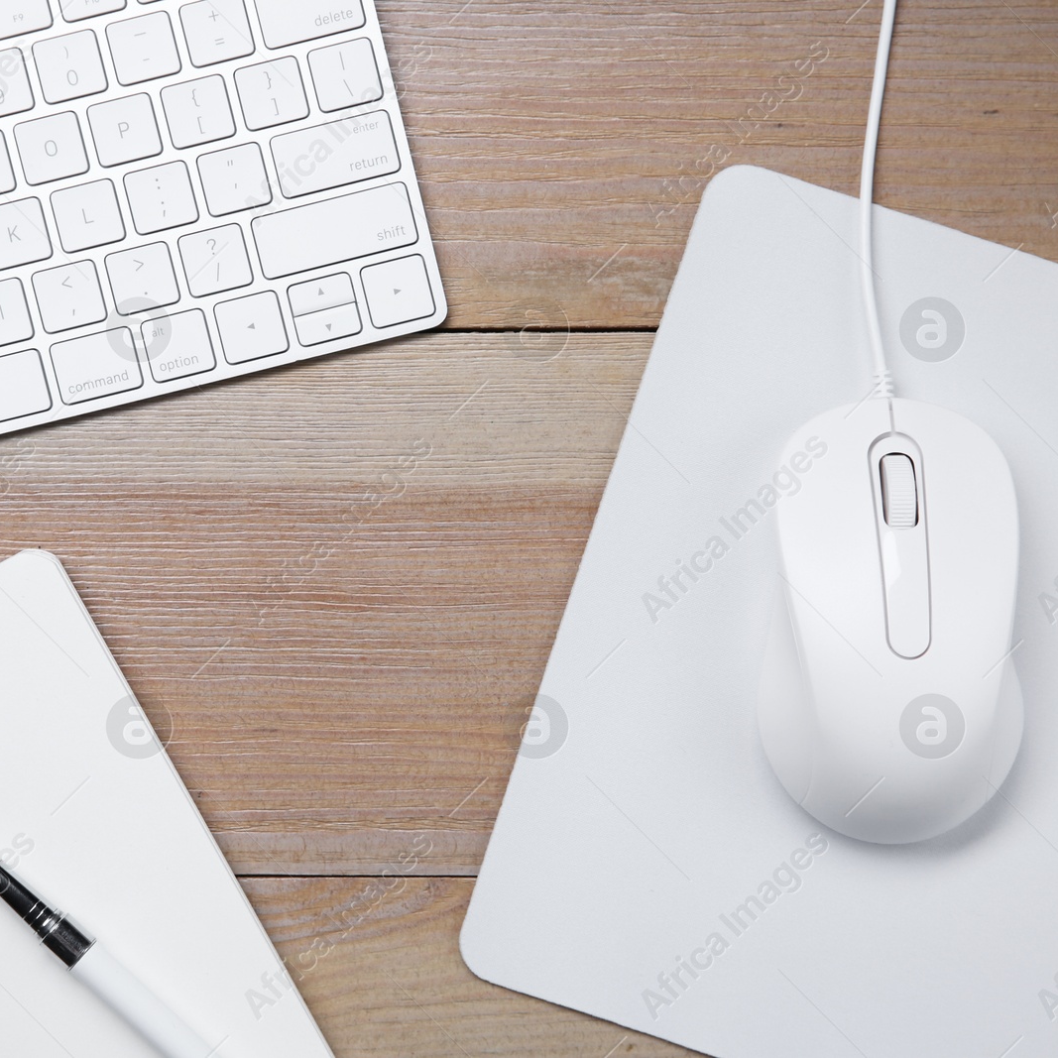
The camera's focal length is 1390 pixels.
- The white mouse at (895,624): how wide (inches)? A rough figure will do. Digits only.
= 2
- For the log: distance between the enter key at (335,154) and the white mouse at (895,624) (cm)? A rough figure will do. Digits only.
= 18
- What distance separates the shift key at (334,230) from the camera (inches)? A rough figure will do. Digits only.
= 14
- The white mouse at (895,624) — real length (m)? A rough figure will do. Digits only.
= 0.10
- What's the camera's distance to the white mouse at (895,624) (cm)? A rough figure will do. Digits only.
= 32
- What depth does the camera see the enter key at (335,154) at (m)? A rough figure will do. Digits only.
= 0.36
